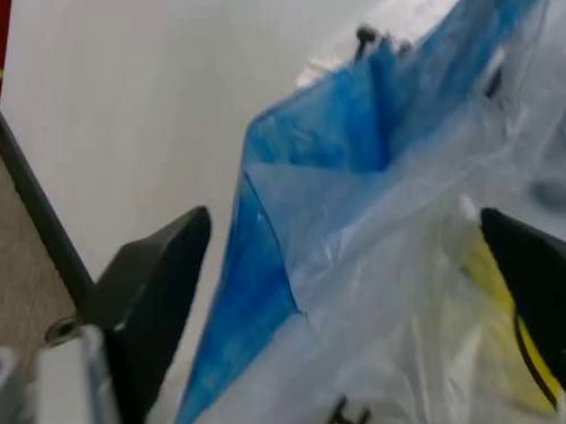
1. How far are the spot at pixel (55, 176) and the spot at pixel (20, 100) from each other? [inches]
~6.6in
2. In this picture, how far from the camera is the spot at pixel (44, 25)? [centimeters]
~63.0cm
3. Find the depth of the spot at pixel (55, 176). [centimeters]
~62.9cm
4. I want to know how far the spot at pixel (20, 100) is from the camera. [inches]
~27.6in
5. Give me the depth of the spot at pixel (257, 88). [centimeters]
~36.0cm
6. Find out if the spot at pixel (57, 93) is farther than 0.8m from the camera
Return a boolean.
false
